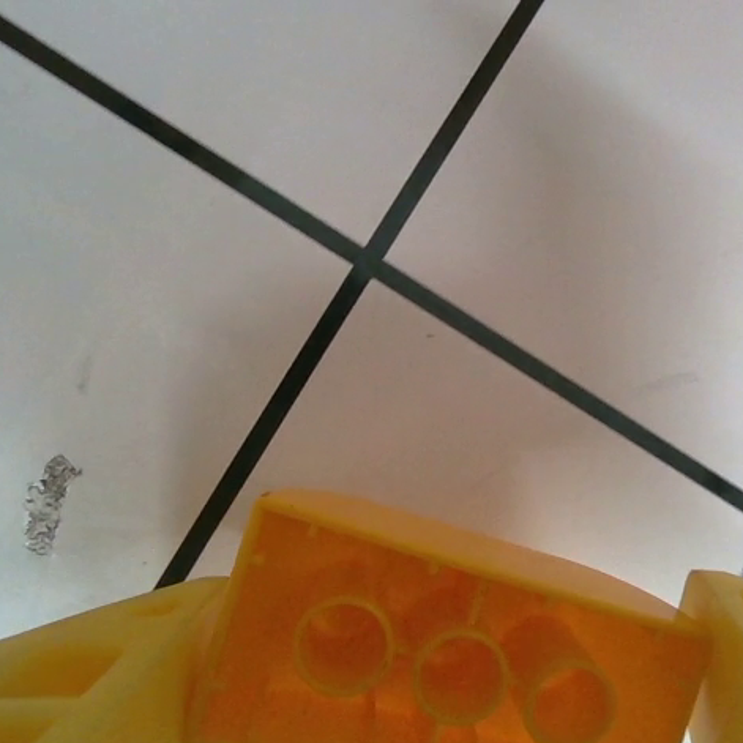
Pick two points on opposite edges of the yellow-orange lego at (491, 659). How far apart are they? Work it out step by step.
Physical size ≈ 6.4 cm
Endpoints: (220, 614), (696, 693)
Size in the image = √((696 − 220)² + (693 − 614)²) = 483 px
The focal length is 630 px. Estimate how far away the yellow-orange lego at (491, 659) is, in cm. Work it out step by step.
Distance = focal length × physical size ÷ size in the image = 630 × 6.4 ÷ 483 = 8.3 cm
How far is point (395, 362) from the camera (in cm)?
11.5
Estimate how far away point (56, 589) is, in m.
0.105
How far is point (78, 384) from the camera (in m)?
0.105
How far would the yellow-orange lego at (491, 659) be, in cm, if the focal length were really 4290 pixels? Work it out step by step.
Distance = focal length × physical size ÷ size in the image = 4290 × 6.4 ÷ 483 = 56.8 cm
